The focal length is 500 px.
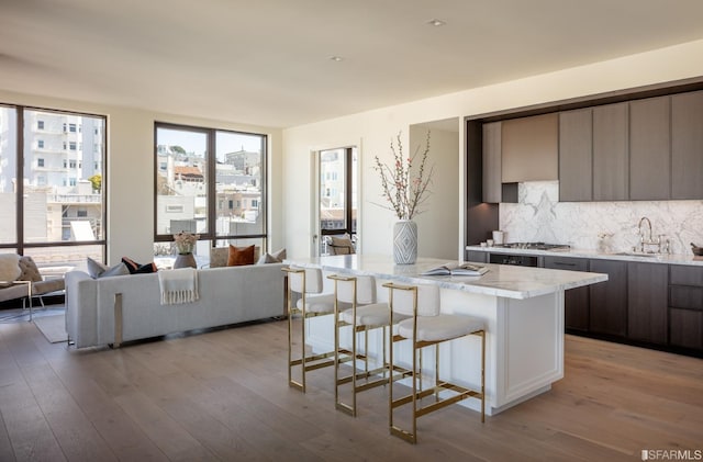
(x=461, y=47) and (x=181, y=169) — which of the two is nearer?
(x=461, y=47)

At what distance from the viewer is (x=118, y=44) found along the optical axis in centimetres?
449

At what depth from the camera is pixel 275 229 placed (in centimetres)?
902

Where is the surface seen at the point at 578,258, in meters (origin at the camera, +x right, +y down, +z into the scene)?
(2.32, 0.28, 5.09)

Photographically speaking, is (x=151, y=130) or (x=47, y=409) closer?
(x=47, y=409)

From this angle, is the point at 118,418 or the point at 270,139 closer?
the point at 118,418

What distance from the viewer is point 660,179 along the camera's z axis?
4.73 metres

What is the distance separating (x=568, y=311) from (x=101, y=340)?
4.65 m

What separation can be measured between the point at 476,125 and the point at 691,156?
238 cm

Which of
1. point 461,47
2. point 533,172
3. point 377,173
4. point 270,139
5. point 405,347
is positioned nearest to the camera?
point 405,347

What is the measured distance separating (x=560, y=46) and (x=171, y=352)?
14.9 feet

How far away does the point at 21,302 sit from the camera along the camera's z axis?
6.78 meters

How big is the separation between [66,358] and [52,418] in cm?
148

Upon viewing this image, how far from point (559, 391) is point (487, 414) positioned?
0.75 meters

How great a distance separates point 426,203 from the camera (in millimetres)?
7180

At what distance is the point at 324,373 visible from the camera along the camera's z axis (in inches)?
158

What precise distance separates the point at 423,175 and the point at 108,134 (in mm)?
4574

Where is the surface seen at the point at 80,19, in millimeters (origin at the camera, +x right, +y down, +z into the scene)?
(-2129, -1667, 3916)

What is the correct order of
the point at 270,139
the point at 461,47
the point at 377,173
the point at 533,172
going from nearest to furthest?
the point at 461,47 < the point at 533,172 < the point at 377,173 < the point at 270,139

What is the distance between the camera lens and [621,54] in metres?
4.73

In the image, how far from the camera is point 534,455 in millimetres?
2619

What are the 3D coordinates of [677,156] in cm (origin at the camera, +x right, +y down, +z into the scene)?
(301, -69, 461)

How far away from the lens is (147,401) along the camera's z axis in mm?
3412
